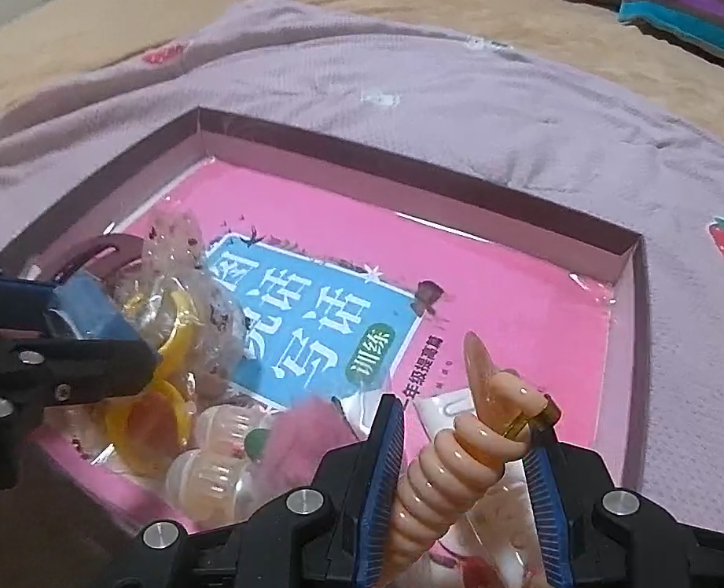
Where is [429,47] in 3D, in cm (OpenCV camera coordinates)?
(6.5, -27.4, 48.4)

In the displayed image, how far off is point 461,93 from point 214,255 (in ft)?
0.913

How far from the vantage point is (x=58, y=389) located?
0.114 metres

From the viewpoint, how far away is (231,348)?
0.619 feet

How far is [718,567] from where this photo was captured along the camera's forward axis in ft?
0.172

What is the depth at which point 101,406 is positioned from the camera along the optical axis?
17.3cm

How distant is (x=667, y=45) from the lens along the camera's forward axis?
754 mm

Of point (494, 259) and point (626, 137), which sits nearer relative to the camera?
point (494, 259)

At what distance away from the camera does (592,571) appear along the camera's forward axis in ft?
0.195

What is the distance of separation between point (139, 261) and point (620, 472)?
0.223 meters

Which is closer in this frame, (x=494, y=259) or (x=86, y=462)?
(x=86, y=462)

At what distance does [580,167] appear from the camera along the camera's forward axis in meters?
0.334

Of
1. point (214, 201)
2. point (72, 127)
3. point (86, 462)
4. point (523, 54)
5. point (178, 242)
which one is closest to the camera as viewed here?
point (86, 462)

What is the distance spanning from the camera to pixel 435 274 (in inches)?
9.96

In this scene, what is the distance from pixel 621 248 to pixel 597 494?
0.202 metres

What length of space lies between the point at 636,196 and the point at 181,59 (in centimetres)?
44.8

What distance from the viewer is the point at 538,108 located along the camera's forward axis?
0.403 meters

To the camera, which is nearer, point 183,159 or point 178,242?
point 178,242

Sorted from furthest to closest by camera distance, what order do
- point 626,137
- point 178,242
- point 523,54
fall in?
1. point 523,54
2. point 626,137
3. point 178,242

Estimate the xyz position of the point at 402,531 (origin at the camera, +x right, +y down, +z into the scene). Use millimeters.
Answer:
(7, 53, 99)

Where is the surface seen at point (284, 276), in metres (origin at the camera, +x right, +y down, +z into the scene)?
(-0.040, -0.009, 0.247)

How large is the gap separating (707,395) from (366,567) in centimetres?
21.3

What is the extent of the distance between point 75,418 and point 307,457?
0.115m
